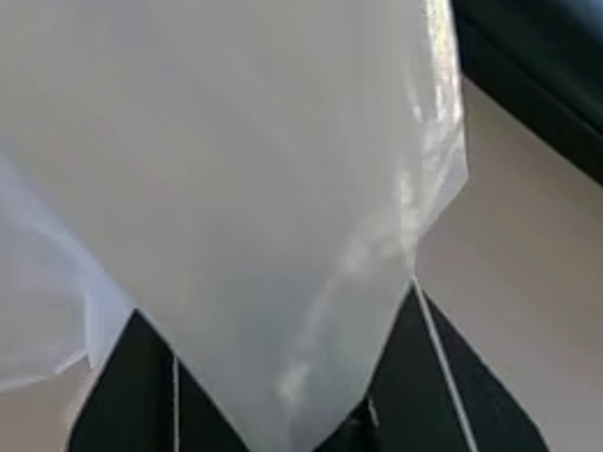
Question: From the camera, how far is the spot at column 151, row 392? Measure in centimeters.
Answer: 6.7 cm.

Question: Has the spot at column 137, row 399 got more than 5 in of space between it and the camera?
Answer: Nope.

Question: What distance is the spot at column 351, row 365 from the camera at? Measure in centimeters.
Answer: Estimated at 7.0 cm.

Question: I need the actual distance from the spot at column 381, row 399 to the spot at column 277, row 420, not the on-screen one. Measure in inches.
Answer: Just about 0.3 in.

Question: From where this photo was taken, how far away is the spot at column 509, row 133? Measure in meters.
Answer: The camera is 0.307 m from the spot at column 509, row 133.

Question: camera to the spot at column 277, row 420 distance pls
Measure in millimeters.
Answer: Somewhere near 68 mm.

